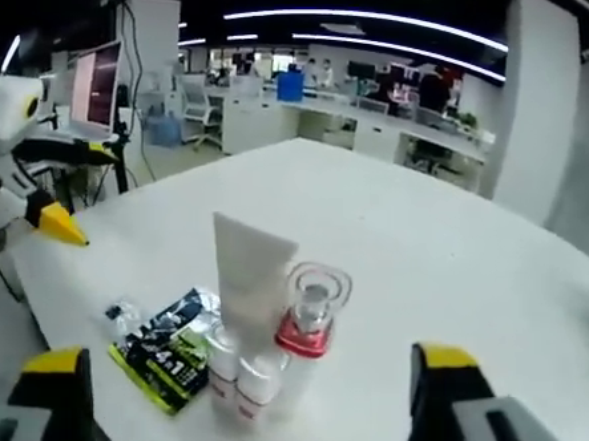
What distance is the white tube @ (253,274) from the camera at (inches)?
6.9

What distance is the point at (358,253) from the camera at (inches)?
19.5

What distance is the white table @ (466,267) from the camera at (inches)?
19.6

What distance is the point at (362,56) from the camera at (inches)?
182.0

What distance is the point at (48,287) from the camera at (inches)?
11.3

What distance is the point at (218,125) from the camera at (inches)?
131.1

